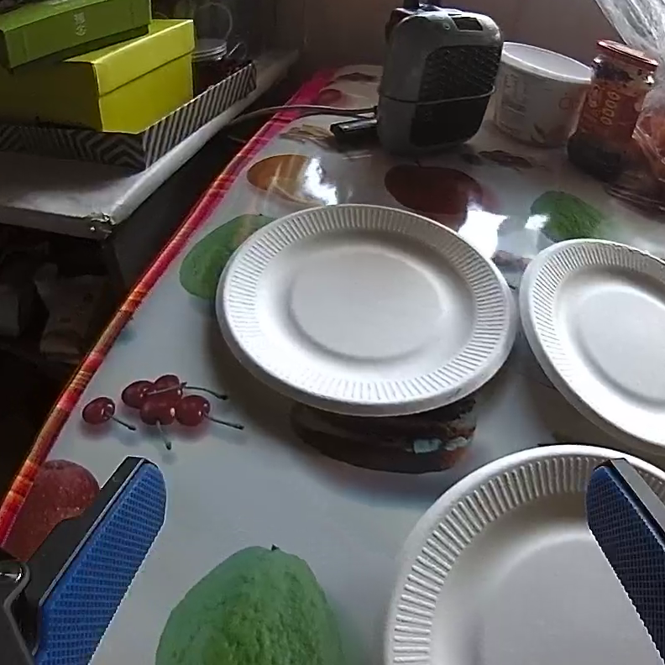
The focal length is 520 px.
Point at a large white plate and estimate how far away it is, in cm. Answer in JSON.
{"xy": [353, 308], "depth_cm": 30.9}
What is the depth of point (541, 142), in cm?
51.0
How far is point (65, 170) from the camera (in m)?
0.416
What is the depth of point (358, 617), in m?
0.184
